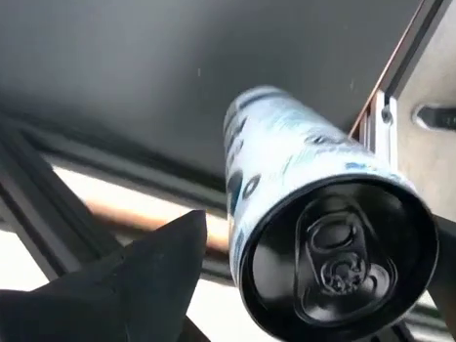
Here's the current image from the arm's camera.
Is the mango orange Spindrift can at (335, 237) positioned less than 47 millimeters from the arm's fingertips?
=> Yep.
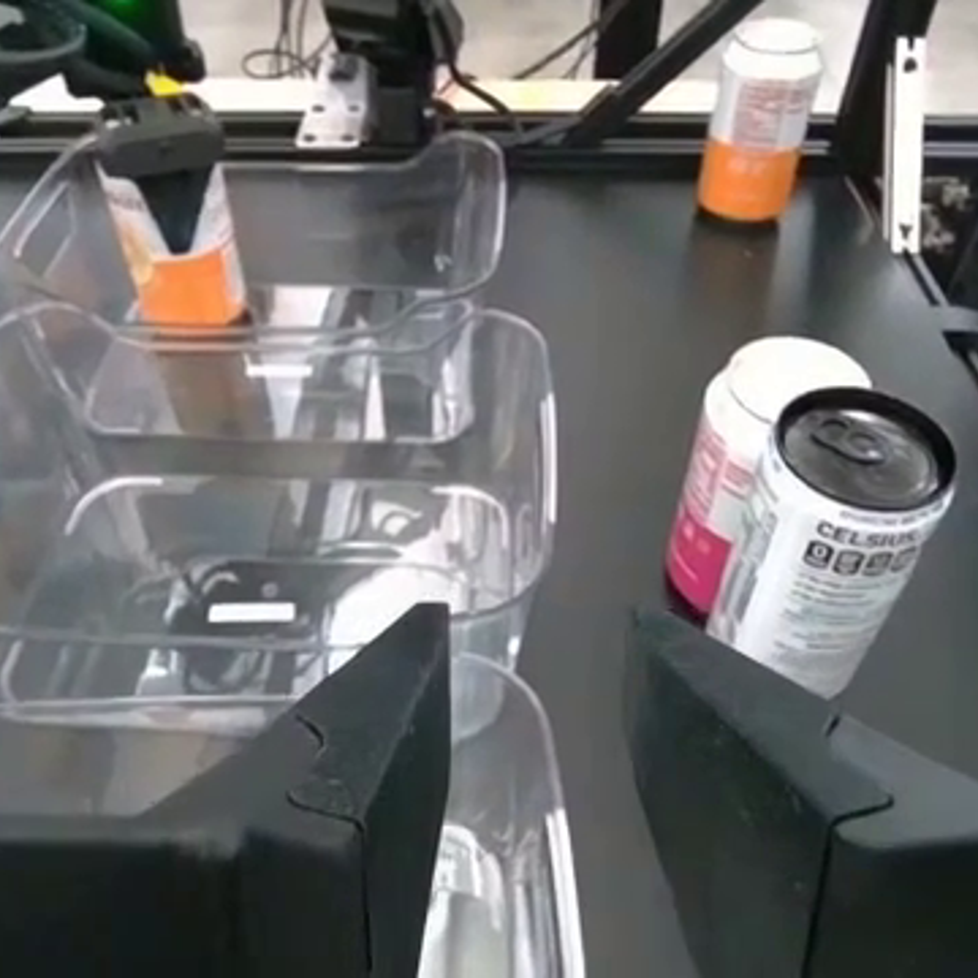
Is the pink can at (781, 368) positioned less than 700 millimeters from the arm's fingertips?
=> Yep.
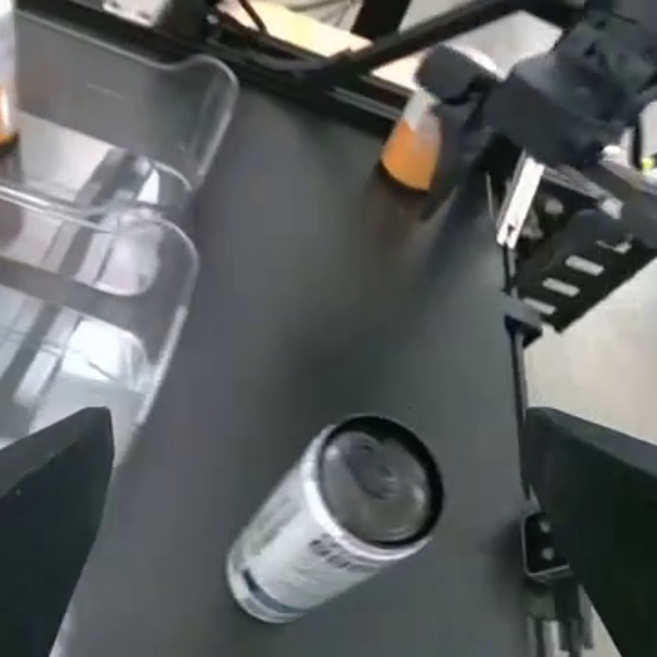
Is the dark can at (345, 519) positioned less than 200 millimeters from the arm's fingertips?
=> Yep.
